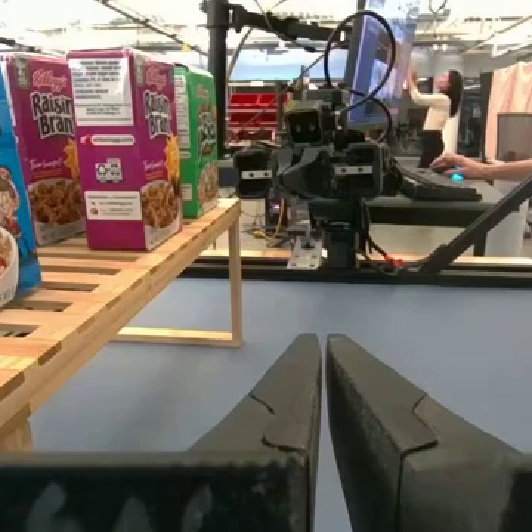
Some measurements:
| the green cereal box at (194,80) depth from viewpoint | 38.6 cm |
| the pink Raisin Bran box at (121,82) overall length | 11.7 cm |
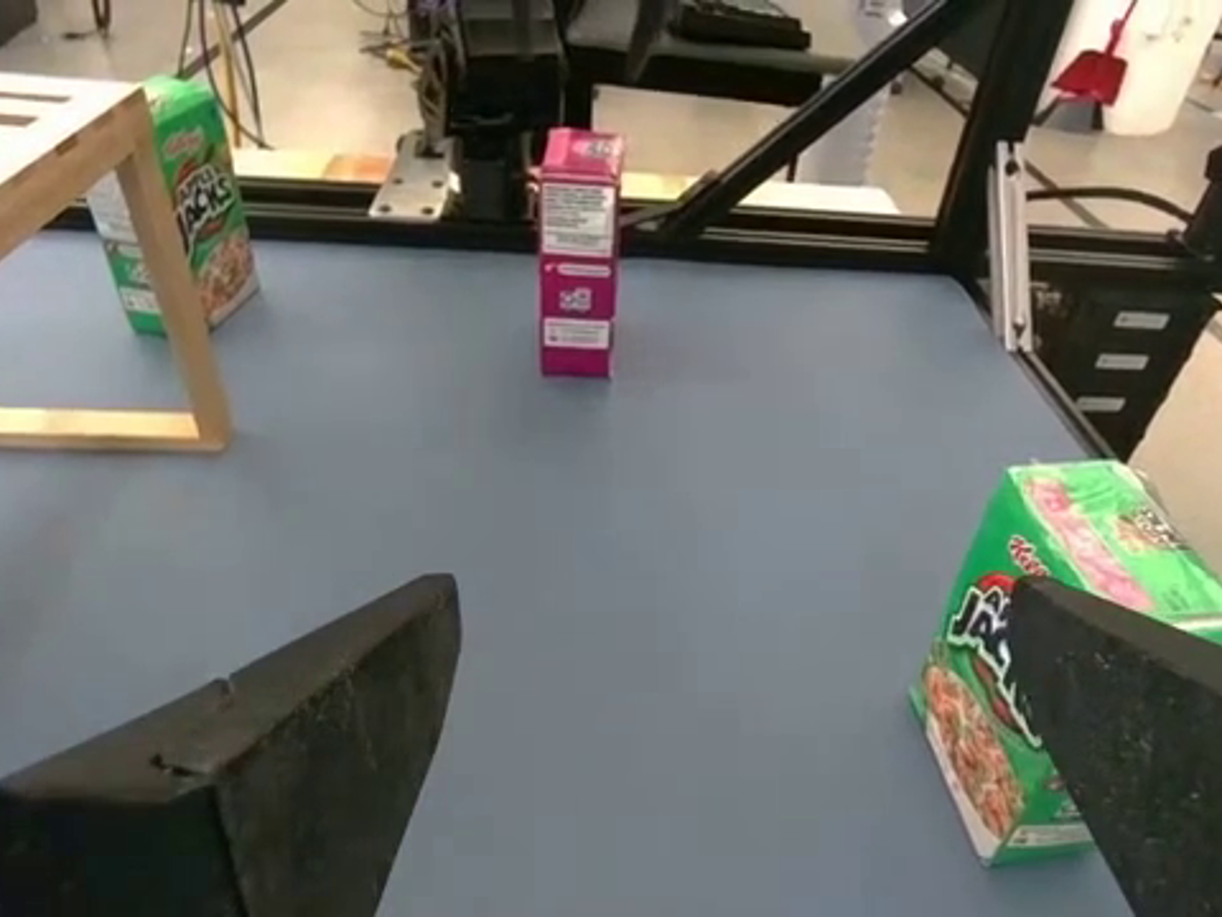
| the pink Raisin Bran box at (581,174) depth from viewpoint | 41.6 cm |
